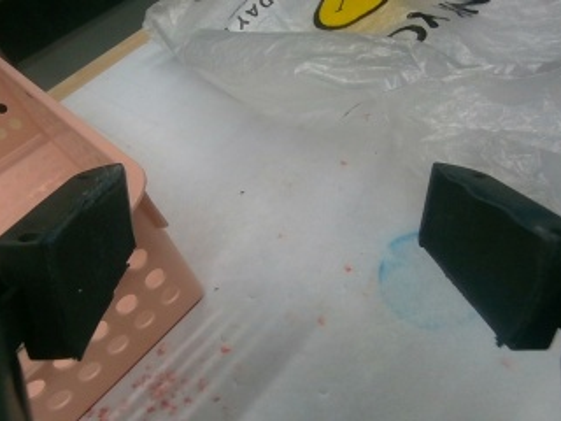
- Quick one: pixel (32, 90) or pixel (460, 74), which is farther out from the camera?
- Pixel (460, 74) is further.
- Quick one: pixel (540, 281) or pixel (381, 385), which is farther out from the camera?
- Pixel (381, 385) is further.
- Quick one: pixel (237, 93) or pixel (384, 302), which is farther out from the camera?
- Pixel (237, 93) is further.
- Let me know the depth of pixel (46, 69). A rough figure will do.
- Roughly 1.44m.
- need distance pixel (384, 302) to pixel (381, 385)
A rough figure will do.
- It's about 0.04m.
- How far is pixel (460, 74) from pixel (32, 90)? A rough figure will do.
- They're about 0.26m apart.
